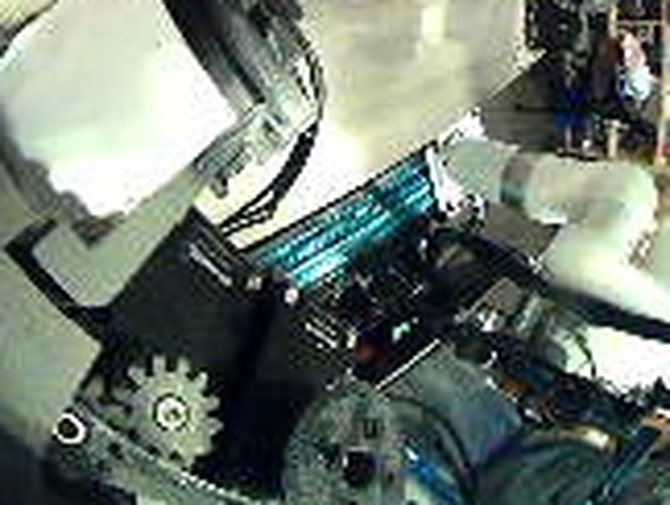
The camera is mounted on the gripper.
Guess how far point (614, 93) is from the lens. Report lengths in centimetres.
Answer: Roughly 108.1 cm.
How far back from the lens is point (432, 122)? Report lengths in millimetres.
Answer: Depth: 344 mm.
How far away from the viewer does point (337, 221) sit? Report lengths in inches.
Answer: Approximately 18.6 in.
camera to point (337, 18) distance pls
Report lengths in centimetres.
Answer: Around 22.7 cm.
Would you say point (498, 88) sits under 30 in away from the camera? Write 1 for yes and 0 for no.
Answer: 1
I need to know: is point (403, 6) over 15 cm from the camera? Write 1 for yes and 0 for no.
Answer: 1
